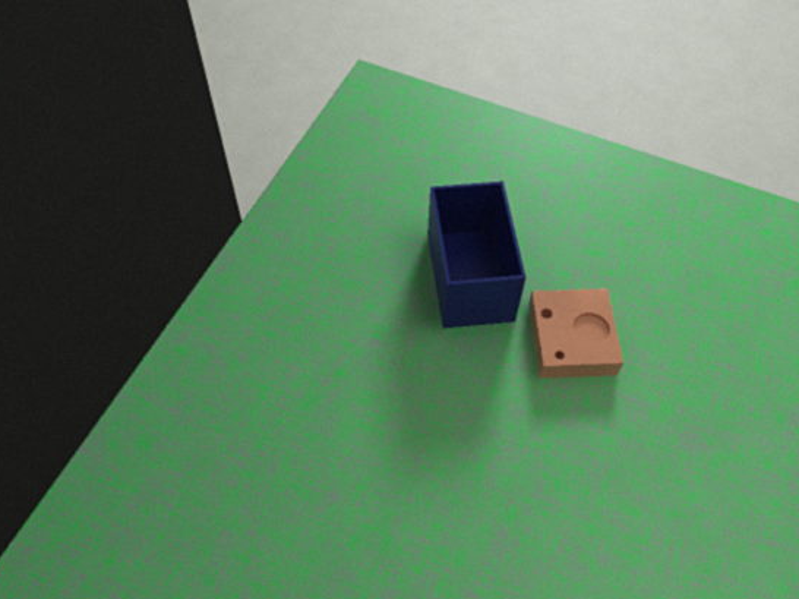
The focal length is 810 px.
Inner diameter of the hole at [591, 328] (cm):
3.6
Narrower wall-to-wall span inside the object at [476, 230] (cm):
6.8
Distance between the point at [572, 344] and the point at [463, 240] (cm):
17.3
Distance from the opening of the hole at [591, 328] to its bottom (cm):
0.5
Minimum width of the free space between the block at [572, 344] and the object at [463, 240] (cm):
1.6
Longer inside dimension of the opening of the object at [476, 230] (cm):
11.3
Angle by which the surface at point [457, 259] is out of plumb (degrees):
90
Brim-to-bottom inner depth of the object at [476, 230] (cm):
7.3
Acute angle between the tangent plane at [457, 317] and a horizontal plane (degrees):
90
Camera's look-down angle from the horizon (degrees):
56
